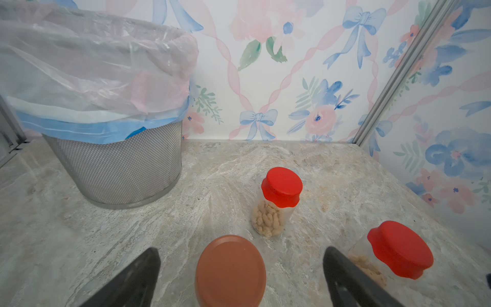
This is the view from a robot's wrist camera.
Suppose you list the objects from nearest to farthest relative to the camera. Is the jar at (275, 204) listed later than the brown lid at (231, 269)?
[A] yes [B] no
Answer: [A] yes
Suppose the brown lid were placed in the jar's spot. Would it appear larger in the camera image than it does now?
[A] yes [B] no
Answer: [B] no
